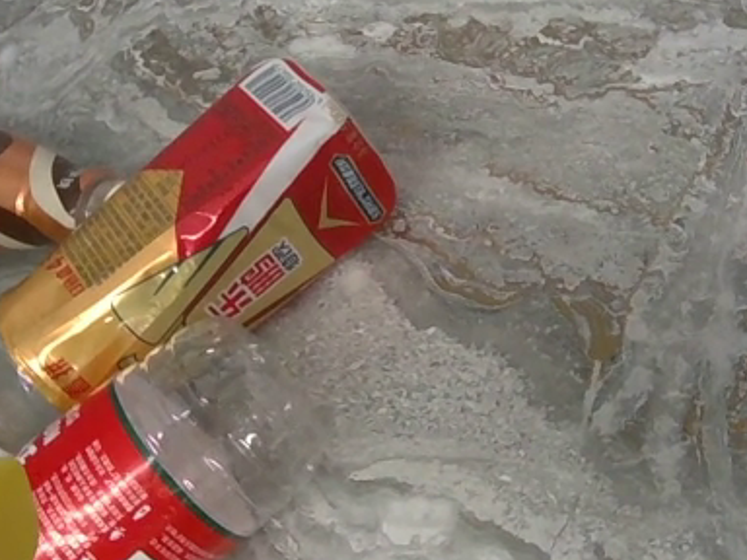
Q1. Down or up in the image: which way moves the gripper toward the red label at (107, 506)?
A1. Down.

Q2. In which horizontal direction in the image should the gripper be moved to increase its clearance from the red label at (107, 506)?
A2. Right.

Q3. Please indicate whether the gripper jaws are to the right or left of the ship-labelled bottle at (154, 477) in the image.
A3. Right.

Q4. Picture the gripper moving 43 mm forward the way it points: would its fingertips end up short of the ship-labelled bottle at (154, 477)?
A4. Yes.

